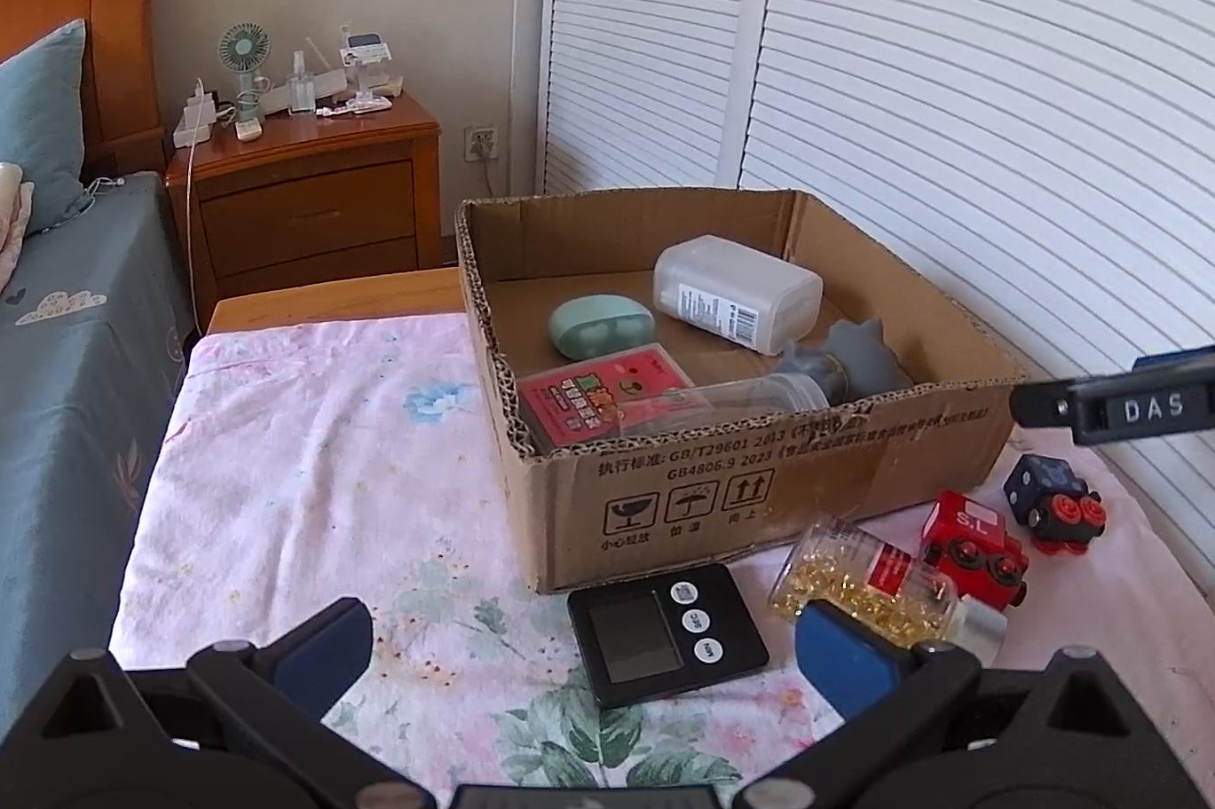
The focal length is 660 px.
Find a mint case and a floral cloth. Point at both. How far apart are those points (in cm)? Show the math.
Mint case: at (599, 326), depth ≈ 35.0 cm
Floral cloth: at (309, 457), depth ≈ 31.5 cm
Difference in the image plane ≈ 16.3 cm
Depth difference = 35.0 - 31.5 = 3.5 cm
Total distance = √(difference in the image plane² + depth difference²) = √(16.3² + 3.5²) = 16.7 cm
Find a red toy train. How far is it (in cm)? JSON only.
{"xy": [974, 545], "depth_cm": 25.3}
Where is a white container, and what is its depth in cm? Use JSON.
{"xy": [735, 293], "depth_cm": 35.2}
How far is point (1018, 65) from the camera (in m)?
0.412
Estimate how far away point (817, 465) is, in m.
0.254
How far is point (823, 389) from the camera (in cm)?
28.8
